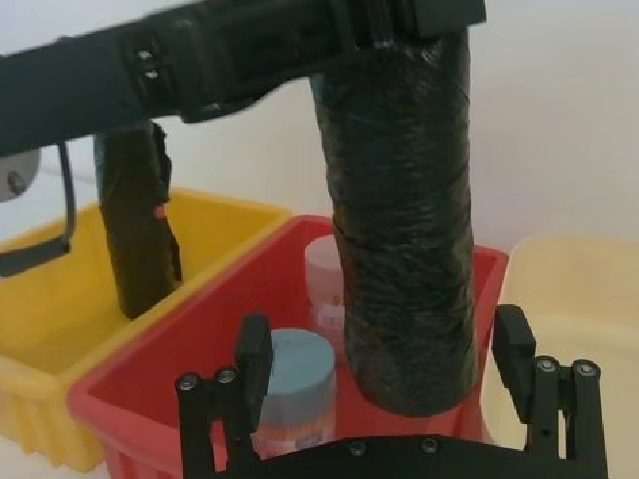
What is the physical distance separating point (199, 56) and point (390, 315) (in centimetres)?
9.3

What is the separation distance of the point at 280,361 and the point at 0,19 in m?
0.66

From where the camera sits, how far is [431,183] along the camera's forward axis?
0.14 meters

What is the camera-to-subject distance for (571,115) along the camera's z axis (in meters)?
0.40

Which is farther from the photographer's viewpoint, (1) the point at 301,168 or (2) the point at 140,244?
(1) the point at 301,168

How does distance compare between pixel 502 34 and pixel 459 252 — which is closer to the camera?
pixel 459 252

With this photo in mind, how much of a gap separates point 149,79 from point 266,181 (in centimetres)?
44.9

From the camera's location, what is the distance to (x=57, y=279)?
1.505 ft

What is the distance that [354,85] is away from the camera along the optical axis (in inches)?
5.25

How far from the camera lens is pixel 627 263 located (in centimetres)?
38.1

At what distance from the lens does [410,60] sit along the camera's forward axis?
5.01 inches

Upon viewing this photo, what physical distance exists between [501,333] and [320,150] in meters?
0.39

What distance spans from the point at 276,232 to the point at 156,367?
147 millimetres

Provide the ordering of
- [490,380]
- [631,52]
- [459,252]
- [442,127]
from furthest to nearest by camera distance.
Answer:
[631,52]
[490,380]
[459,252]
[442,127]

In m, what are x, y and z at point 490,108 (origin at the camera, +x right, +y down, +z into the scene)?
(0.143, -0.109, 0.430)

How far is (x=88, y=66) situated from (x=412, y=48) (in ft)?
0.26

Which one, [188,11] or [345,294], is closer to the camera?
[188,11]

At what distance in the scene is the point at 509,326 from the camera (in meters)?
0.16

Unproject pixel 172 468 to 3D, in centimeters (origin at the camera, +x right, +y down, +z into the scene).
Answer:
(-6.1, 9.6, 23.4)

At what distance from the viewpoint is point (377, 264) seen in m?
0.16

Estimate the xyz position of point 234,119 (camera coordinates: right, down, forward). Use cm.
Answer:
(-8.9, -12.8, 56.9)

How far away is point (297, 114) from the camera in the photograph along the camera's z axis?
52.4cm

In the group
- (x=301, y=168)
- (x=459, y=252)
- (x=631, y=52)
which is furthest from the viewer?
(x=301, y=168)
